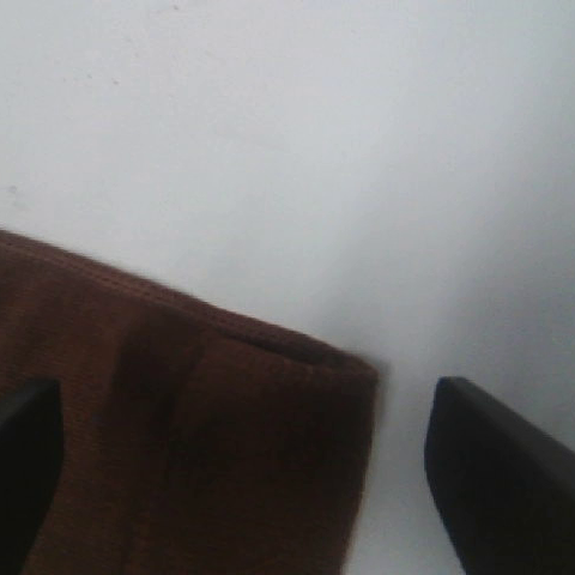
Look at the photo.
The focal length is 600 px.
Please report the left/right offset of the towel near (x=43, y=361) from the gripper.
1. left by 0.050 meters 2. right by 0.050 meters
1
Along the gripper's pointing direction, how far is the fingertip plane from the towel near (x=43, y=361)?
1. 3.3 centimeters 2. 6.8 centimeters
1
